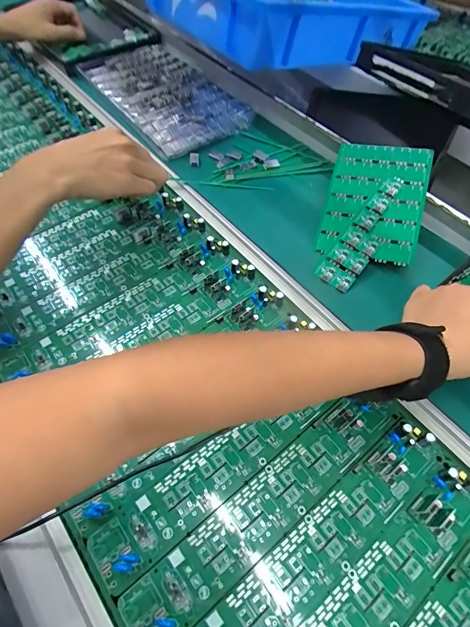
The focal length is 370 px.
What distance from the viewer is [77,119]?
27.99 inches

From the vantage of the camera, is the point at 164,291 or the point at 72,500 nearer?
the point at 72,500

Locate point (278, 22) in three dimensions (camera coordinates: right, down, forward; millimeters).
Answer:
(55, -366, 464)

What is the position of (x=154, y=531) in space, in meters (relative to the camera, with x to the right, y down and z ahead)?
(-0.066, 0.178, 0.302)

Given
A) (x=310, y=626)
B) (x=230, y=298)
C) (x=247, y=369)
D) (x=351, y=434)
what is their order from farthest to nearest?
(x=230, y=298) > (x=351, y=434) > (x=310, y=626) > (x=247, y=369)

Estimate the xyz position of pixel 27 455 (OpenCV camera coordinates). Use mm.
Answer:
(-89, 61, 159)

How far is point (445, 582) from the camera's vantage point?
0.287 metres

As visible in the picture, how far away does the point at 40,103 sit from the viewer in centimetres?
76.4

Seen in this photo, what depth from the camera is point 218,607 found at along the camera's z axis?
0.276 m

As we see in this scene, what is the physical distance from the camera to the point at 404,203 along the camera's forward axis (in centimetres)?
45.2

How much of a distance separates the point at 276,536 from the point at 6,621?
30.2 cm

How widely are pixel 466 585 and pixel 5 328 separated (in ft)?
1.625

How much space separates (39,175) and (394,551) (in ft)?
1.502

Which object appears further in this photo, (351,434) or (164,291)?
(164,291)

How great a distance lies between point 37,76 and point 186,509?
3.367 ft

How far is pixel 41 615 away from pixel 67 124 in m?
0.725

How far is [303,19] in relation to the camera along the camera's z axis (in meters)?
0.479

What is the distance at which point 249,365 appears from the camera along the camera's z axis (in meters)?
0.212

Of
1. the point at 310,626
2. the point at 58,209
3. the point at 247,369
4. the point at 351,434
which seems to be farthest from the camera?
the point at 58,209

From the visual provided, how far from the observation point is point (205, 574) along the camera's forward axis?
287mm

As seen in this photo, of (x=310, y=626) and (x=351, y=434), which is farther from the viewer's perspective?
(x=351, y=434)

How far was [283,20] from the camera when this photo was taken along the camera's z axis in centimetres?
46.5

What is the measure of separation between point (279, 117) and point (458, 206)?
391 mm
